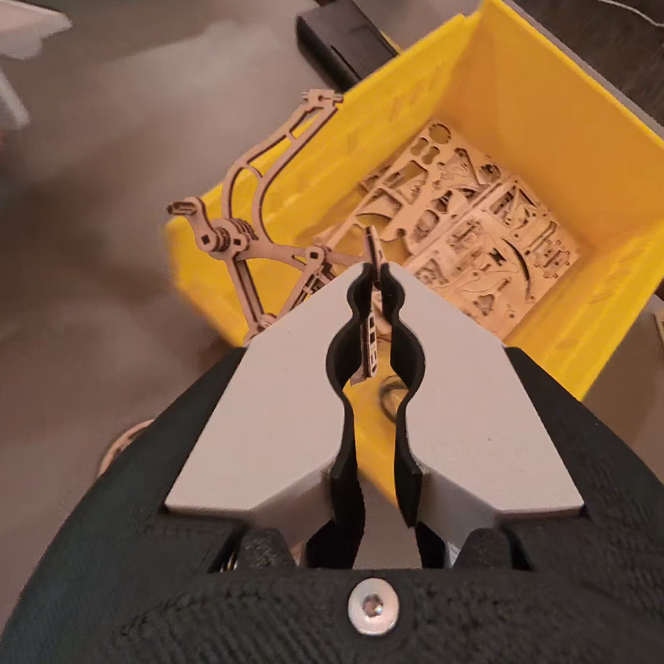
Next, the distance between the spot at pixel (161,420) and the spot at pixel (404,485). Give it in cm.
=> distance from the spot at pixel (161,420) to the spot at pixel (404,485) is roughly 4.5 cm
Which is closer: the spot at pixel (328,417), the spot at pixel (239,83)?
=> Of the spot at pixel (328,417) and the spot at pixel (239,83), the lower depth value goes to the spot at pixel (328,417).
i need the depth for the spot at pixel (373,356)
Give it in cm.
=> The spot at pixel (373,356) sits 15.6 cm from the camera.
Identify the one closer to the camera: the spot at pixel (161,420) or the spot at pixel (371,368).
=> In the depth comparison of the spot at pixel (161,420) and the spot at pixel (371,368), the closer one is the spot at pixel (161,420).
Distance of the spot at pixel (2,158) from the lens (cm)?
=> In this image, the depth of the spot at pixel (2,158) is roughly 32.7 cm.
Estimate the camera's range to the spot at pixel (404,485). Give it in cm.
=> The camera is separated from the spot at pixel (404,485) by 7.5 cm.
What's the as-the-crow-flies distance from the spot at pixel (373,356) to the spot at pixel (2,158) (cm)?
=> Going straight from the spot at pixel (373,356) to the spot at pixel (2,158) covers 32.7 cm.
